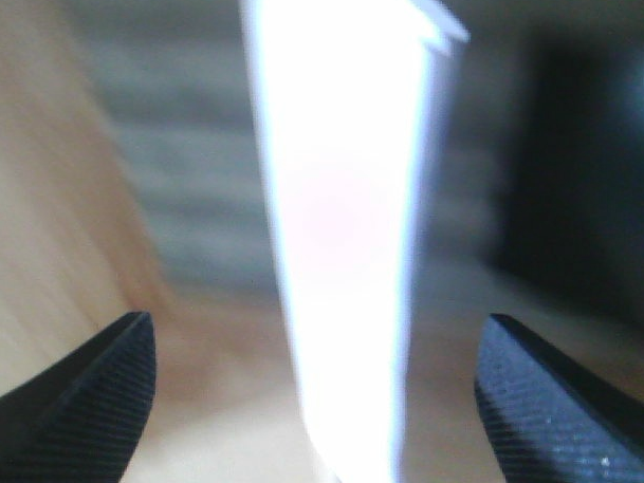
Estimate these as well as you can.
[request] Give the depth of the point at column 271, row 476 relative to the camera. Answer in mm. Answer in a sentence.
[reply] Relative to the camera, the point at column 271, row 476 sits at a depth of 589mm.
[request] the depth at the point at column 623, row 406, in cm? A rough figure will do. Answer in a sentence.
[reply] The point at column 623, row 406 lies at roughly 8cm from the camera.
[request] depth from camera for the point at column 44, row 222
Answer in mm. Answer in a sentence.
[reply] The distance between the lens and the point at column 44, row 222 is 525mm.
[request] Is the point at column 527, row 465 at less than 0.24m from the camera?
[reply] Yep.
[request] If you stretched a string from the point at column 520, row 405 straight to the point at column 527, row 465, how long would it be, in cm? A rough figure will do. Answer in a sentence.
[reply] Measured in 3D, the distance from the point at column 520, row 405 to the point at column 527, row 465 is 1cm.
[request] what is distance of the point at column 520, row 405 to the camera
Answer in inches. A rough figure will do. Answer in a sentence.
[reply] From the viewpoint of this photo, the point at column 520, row 405 is 4in away.
